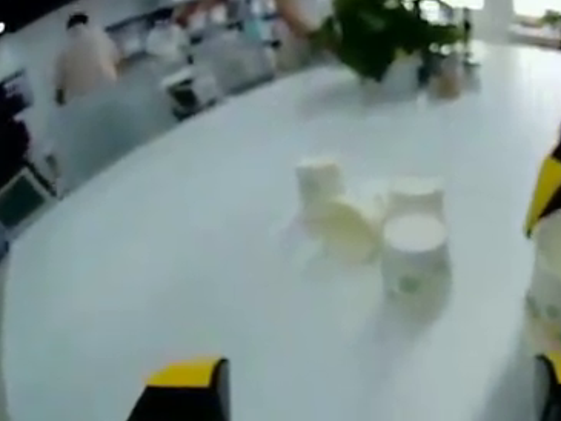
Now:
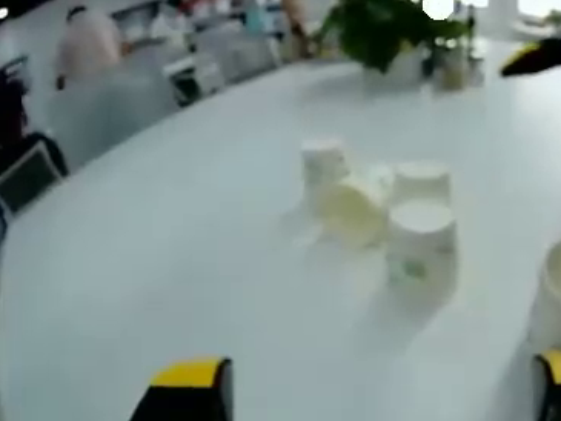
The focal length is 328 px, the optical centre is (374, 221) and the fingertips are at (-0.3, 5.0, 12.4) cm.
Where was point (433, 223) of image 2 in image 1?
[426, 242]
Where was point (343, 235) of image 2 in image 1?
[340, 250]
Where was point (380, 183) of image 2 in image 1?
[375, 201]
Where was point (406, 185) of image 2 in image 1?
[400, 202]
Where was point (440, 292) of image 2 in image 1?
[434, 305]
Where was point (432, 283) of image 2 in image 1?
[426, 297]
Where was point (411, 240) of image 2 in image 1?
[404, 259]
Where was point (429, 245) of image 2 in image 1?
[422, 262]
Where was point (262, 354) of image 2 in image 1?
[260, 363]
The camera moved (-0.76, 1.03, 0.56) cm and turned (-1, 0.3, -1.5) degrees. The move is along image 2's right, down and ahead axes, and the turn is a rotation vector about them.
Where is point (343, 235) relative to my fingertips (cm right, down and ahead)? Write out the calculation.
In image 1: (340, 250)
Lens distortion: small
With the camera's turn undone = (340, 250) rotated by (1, -0.3, 1.5) degrees = (338, 243)
Parallax in y = 243 − 235 = 8 px, too small to triangulate
Depth ≈ 35.7 cm
Right of the camera = (x − centre x) × depth ÷ focal length = (343 − 374) × 35.7 ÷ 328 = -3.4 cm
Down from the camera = (y − centre y) × depth ÷ focal length = (235 − 221) × 35.7 ÷ 328 = 1.5 cm
From the fingertips = (right, down, depth) − fingertips = (-3.4, 1.5, 35.7) − (-0.3, 5.0, 12.4) = (-3.1, -3.5, 23.3) cm
Between the fingers? no
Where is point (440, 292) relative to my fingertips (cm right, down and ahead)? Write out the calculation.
In image 1: (434, 305)
Lens distortion: small
With the camera's turn undone = (434, 305) rotated by (1, -0.3, 1.5) degrees = (430, 300)
Parallax in x = 430 − 440 = -10 px
Pixels from centre = 430 − 374 = 56 px
Depth = (focal length × move right − pixels from centre × move ahead) ÷ parallax = (328 × (-0.76) − 56 × 0.56) ÷ (-10) = (-249.28 − 31.36) ÷ (-10) = -280.64 ÷ (-10) = 28.1 cm
Right of the camera ≈ 5.8 cm
Down from the camera ≈ 6.3 cm
From the fingertips = (right, down, depth) − fingertips = (5.8, 6.3, 28.1) − (-0.3, 5.0, 12.4) = (6.1, 1.3, 15.7) cm
Between the fingers? no
